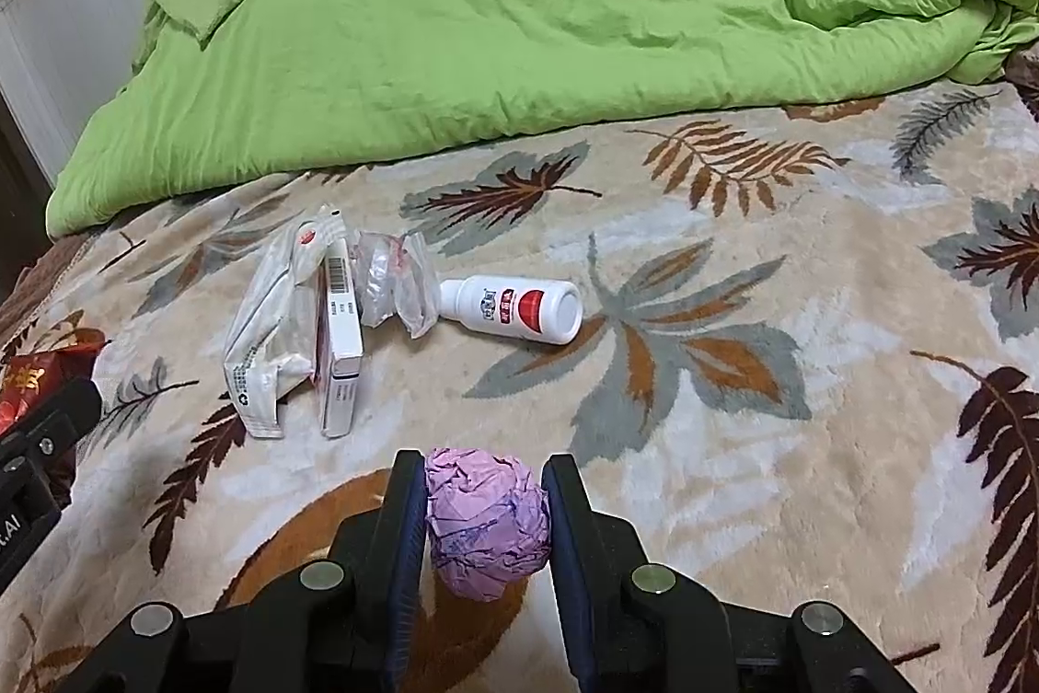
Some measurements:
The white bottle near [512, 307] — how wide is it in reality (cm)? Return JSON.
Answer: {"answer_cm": 3.0}
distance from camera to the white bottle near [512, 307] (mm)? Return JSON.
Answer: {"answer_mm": 270}
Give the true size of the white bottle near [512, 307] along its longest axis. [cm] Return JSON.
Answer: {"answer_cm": 7.4}
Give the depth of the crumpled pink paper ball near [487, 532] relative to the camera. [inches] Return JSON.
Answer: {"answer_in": 4.1}
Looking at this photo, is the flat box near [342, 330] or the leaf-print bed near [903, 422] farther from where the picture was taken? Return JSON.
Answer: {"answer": "flat box"}
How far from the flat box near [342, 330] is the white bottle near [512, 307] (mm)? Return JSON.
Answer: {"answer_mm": 81}
